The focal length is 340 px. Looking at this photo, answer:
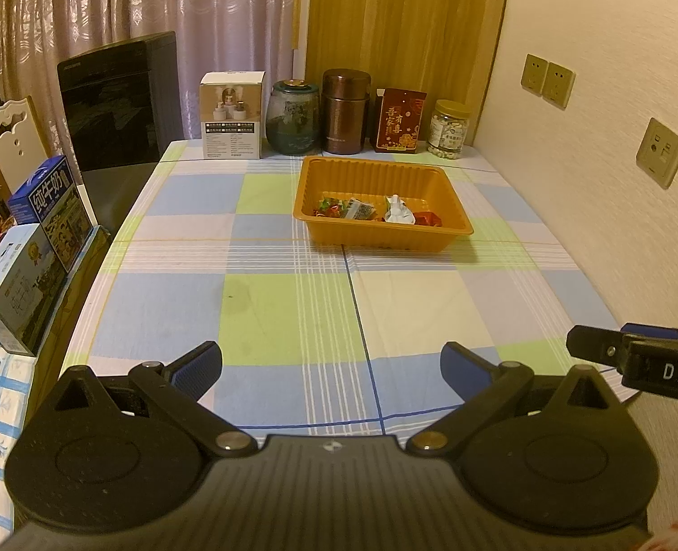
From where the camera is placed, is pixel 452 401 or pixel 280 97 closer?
pixel 452 401

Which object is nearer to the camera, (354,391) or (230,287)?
(354,391)

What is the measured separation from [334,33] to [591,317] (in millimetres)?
801

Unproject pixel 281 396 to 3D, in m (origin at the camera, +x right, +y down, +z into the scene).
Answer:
(-0.062, 0.131, 0.343)

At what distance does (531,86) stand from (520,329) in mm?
584

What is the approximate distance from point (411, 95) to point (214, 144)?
18.36 inches

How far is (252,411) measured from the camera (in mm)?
326

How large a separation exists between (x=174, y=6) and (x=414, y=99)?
4.248 ft

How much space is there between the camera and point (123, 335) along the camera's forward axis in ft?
1.190

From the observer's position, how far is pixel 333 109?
698 mm

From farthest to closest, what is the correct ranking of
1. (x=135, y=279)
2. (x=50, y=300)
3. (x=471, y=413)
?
(x=50, y=300)
(x=135, y=279)
(x=471, y=413)

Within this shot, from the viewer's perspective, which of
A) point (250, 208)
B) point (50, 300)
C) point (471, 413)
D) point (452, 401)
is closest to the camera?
point (471, 413)

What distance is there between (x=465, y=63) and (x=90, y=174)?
116.8 cm

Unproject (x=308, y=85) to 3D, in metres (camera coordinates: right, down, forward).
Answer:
(-0.068, -0.426, 0.668)

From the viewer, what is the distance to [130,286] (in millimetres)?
419

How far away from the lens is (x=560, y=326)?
44.0 centimetres

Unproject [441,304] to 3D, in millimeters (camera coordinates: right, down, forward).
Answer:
(144, 42, 458)

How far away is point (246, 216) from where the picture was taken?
0.560 metres

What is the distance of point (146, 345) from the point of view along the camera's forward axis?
0.360 meters

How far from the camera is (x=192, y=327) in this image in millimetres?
390

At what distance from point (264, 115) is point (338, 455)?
0.774 metres

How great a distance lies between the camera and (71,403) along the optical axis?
0.066m

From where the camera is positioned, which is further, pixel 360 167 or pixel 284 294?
pixel 360 167
